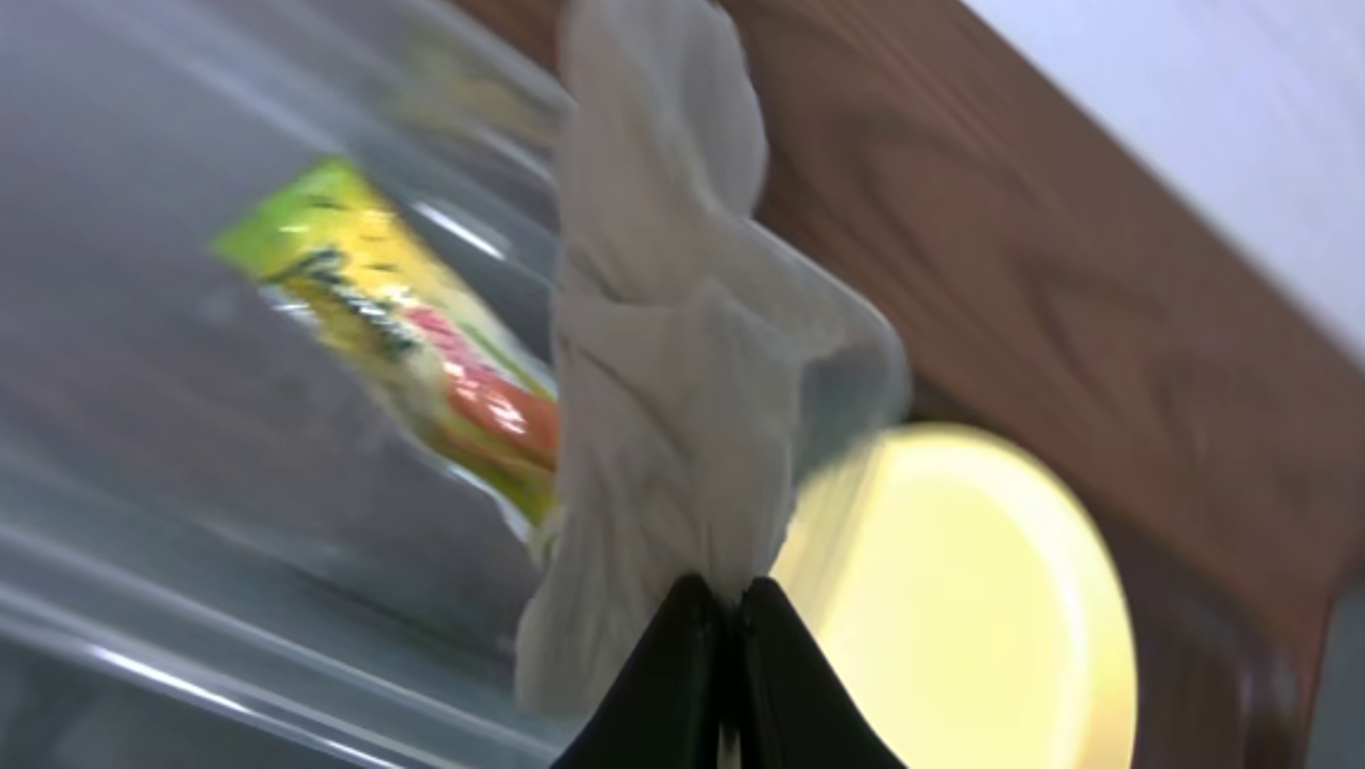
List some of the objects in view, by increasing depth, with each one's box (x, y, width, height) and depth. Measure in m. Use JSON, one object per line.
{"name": "yellow snack packet", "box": [213, 159, 345, 369], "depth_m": 0.228}
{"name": "yellow plate", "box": [774, 426, 362, 343], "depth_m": 0.303}

